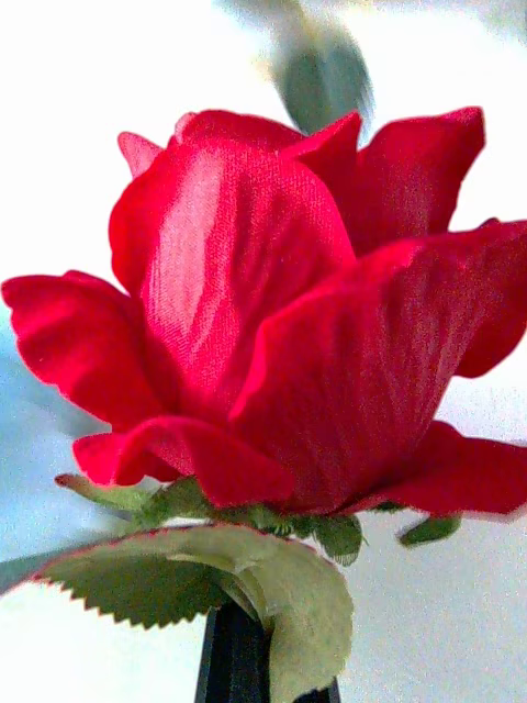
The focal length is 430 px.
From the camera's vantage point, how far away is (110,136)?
16.4 cm

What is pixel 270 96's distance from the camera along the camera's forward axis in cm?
15.5

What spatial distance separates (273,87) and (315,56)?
0.020 meters

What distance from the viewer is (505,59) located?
142 mm

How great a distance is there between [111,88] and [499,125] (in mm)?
142

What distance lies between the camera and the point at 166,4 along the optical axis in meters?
0.168

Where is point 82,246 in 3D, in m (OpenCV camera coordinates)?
(-0.065, -0.040, 0.159)

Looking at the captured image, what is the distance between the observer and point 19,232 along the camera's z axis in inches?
6.50

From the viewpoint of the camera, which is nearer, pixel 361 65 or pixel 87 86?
pixel 361 65

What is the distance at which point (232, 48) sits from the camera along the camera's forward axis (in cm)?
16.0

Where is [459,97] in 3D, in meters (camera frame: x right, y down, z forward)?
(0.068, -0.086, 0.143)

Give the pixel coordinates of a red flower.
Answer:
[286,309]

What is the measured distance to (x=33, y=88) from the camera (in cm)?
17.3

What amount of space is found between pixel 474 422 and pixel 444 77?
116mm

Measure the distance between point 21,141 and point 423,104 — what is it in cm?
15.3

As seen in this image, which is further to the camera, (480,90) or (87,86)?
(87,86)

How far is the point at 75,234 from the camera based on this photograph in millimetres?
161
